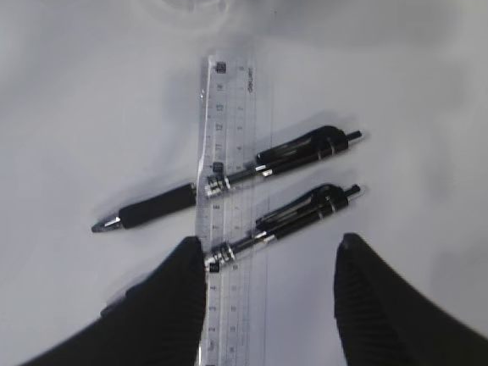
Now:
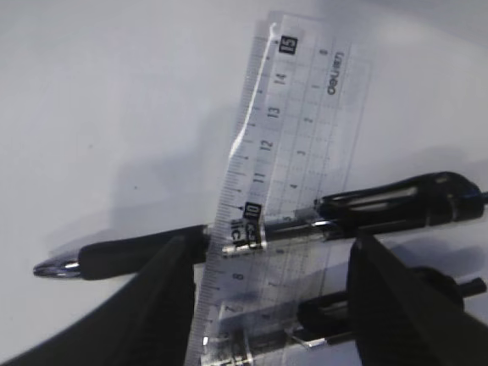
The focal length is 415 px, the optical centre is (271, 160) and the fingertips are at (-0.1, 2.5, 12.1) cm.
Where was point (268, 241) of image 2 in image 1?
[231, 184]
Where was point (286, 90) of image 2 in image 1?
[225, 93]
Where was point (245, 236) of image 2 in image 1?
[216, 183]
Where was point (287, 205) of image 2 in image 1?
[237, 160]
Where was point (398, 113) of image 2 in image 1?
[293, 96]
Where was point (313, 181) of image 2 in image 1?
[249, 143]
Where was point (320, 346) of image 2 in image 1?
[273, 241]
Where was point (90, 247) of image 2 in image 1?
[125, 208]
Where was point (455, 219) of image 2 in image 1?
[334, 152]
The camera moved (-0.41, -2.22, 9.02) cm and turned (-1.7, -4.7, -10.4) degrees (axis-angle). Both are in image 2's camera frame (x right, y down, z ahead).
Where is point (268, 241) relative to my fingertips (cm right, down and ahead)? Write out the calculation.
Same point in image 1: (231, 184)
Lens distortion: small
Without the rotation = (231, 184) rotated by (1.7, 4.7, 10.4) degrees = (262, 167)
Parallax in y = 167 - 241 = -74 px
Pixels from centre = 167 - 160 = 7 px
Depth = (focal length × move down - pixels from centre × move ahead) / parallax = (415 × (-2.22) - 7 × 9.02) / (-74) = (-921.3 - 63.14) / (-74) = -984.44 / (-74) = 13.3 cm
Right of the camera = (x - centre x) × depth / focal length = (268 - 271) × 13.3 / 415 = -0.1 cm
Down from the camera = (y - centre y) × depth / focal length = (241 - 160) × 13.3 / 415 = 2.6 cm
From the fingertips = (right, down, depth) - fingertips = (-0.1, 2.6, 13.3) - (-0.1, 2.5, 12.1) = (0.0, 0.1, 1.2) cm
Between the fingers? maybe
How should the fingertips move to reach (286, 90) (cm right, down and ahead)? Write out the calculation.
Same point in image 1: (225, 93)
Lens distortion: small
Without the rotation = (225, 93) rotated by (1.7, 4.7, 10.4) degrees = (273, 77)
Parallax in x = 273 - 286 = -13 px
Pixels from centre = 273 - 271 = 2 px
Depth = (focal length × move right - pixels from centre × move ahead) / parallax = (415 × (-0.41) - 2 × 9.02) / (-13) = (-170.15 - 18.04) / (-13) = -188.19 / (-13) = 14.5 cm
Right of the camera = (x - centre x) × depth / focal length = (286 - 271) × 14.5 / 415 = 0.5 cm
Down from the camera = (y - centre y) × depth / focal length = (90 - 160) × 14.5 / 415 = -2.4 cm
From the fingertips = (right, down, depth) - fingertips = (0.5, -2.4, 14.5) - (-0.1, 2.5, 12.1) = (0.6, -4.9, 2.4) cm
Between the fingers? no
